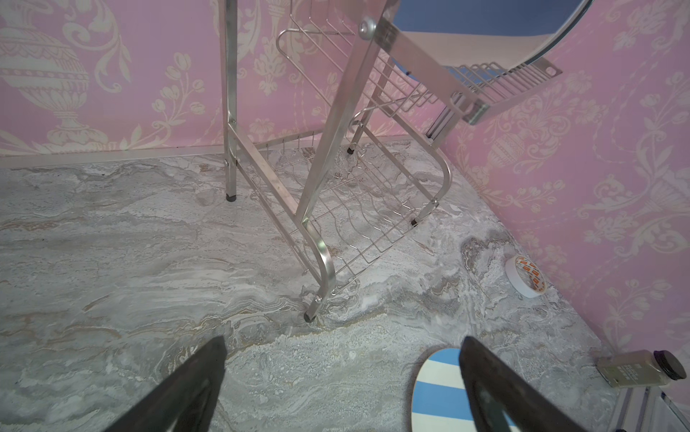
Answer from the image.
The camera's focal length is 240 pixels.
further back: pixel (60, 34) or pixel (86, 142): Pixel (86, 142).
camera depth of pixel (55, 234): 302 mm.
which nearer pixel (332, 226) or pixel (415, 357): Pixel (415, 357).
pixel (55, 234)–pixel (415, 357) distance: 514 mm.
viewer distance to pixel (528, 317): 509 mm.
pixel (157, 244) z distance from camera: 337 mm.
